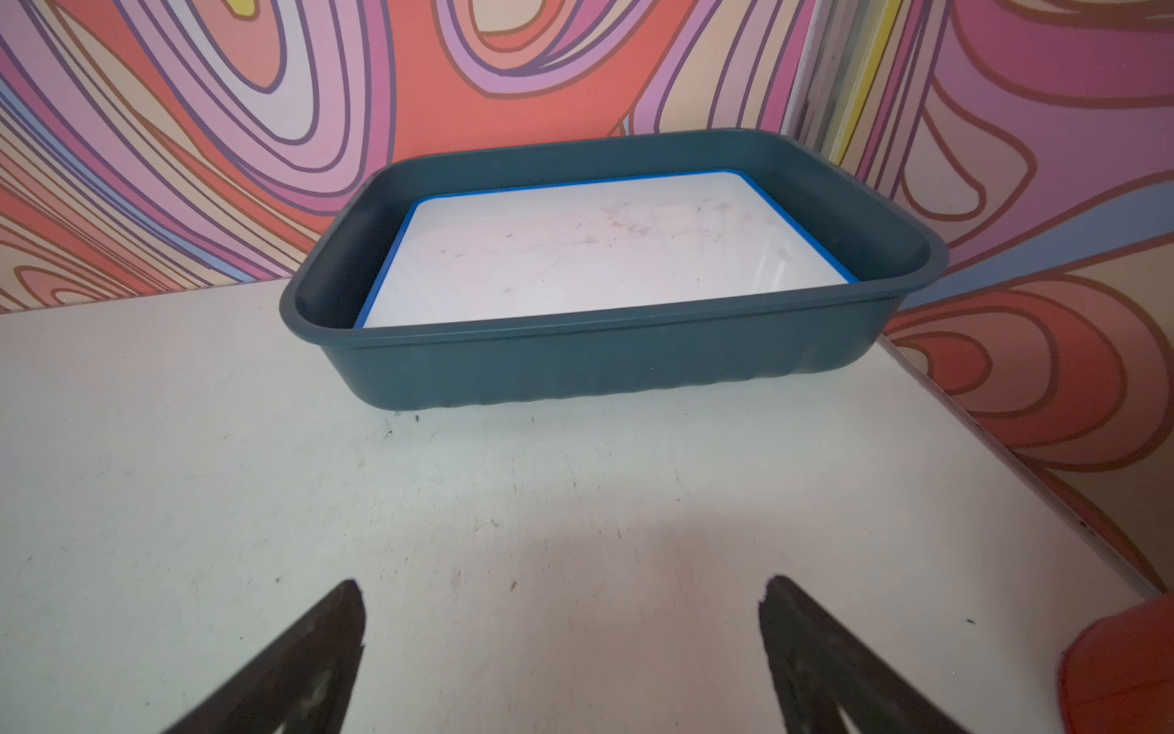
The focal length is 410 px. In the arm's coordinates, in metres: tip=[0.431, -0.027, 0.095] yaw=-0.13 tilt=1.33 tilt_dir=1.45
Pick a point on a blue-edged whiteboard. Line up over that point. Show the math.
Blue-edged whiteboard: at (625, 243)
Spot straight below the gripper: (577, 706)
Error right in the image ≈ 0.039 m
Error up in the image ≈ 0.246 m
Image right, in the arm's axes = (cos(yaw), sin(yaw)) = (cos(-0.13), sin(-0.13)) = (0.992, -0.130)
Image up, in the arm's axes = (-sin(yaw), cos(yaw)) = (0.130, 0.992)
Move = error right · image right + error up · image up = 0.039 · (0.992, -0.130) + 0.246 · (0.130, 0.992) = (0.071, 0.239) m
New position = tip + move = (0.431, -0.027) + (0.071, 0.239) = (0.502, 0.212) m
Length of the move = √(0.071² + 0.239²) = 0.249 m
Lined up already (within 0.02 m)? 0.249 ≥ 0.02, so no
